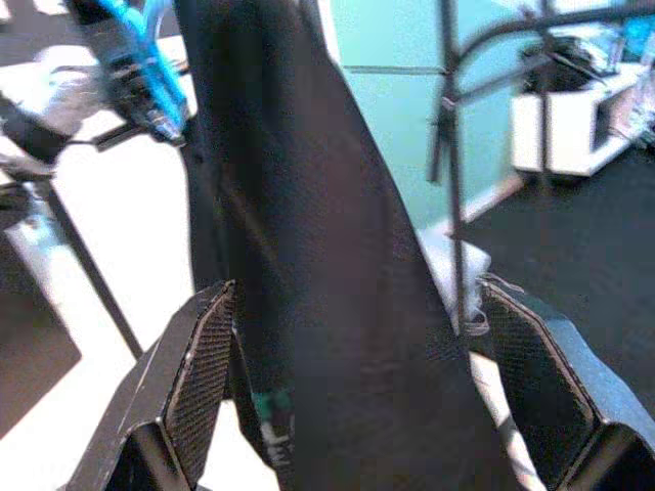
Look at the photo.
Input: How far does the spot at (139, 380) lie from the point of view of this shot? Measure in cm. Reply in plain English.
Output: The z-distance from the camera to the spot at (139, 380) is 7.3 cm.
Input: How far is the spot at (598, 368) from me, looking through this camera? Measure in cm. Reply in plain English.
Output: From where the picture was taken, the spot at (598, 368) is about 7.3 cm away.
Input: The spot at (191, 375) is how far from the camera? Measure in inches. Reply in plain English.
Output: The spot at (191, 375) has a depth from the camera of 3.0 in.
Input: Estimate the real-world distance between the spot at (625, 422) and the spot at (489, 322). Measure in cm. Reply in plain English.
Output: The 3D distance between the spot at (625, 422) and the spot at (489, 322) comes to 4.5 cm.
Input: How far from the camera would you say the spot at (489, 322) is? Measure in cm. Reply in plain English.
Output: The spot at (489, 322) has a depth from the camera of 10.8 cm.
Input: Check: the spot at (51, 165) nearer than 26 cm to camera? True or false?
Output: false
